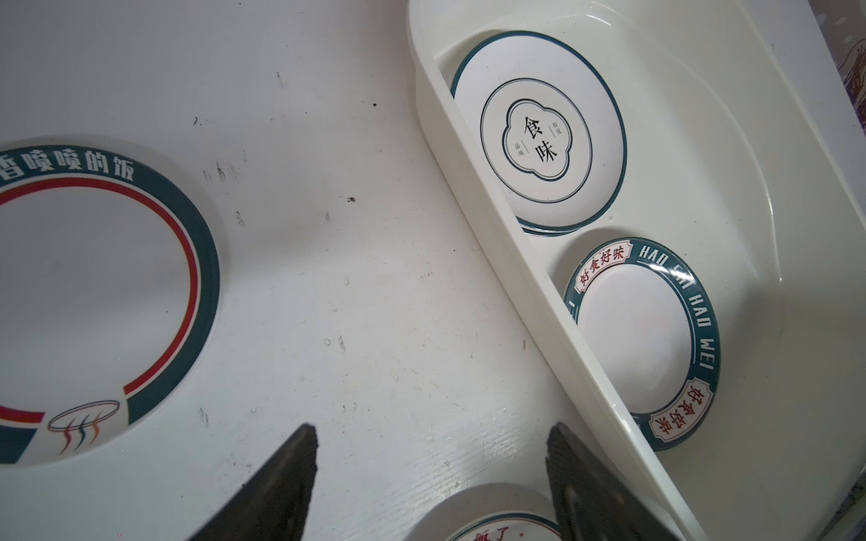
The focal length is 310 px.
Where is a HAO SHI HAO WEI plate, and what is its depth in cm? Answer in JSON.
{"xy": [109, 267], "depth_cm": 20.3}
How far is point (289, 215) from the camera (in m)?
0.240
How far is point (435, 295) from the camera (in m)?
0.260
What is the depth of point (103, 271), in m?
0.202
